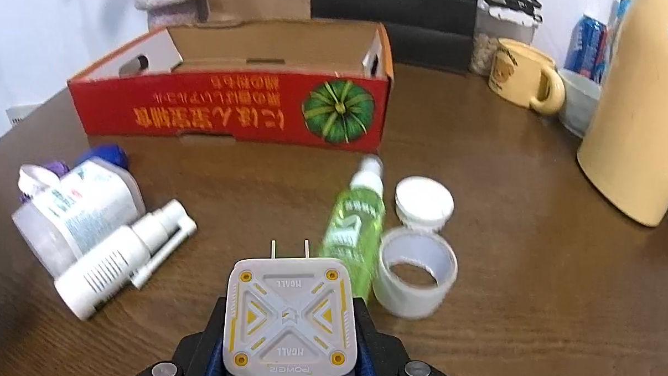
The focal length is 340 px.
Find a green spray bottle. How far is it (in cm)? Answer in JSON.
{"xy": [352, 237], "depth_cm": 17.3}
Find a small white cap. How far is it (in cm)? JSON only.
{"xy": [426, 205], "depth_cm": 21.1}
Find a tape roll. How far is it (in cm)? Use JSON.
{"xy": [417, 247], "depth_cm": 18.7}
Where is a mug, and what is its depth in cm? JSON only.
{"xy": [521, 75], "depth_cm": 35.1}
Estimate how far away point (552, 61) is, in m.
0.340
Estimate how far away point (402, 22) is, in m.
0.425
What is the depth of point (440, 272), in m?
0.176
